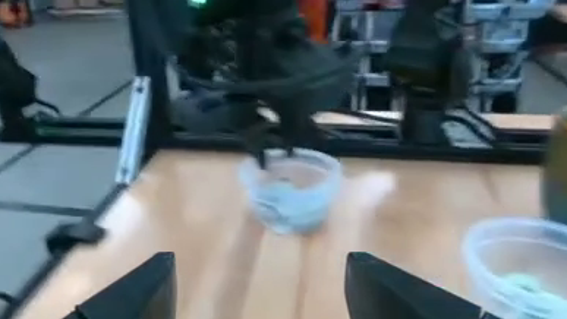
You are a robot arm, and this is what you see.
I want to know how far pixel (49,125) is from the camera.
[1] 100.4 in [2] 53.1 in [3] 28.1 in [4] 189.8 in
[3]
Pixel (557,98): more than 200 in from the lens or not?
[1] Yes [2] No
[2]
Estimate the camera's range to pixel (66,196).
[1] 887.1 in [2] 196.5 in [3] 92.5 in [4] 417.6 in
[3]
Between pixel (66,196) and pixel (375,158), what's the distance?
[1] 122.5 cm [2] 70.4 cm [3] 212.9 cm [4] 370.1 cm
[3]
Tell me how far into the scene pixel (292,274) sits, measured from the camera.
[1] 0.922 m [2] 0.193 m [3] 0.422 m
[3]
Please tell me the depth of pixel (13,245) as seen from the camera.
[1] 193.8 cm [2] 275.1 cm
[1]
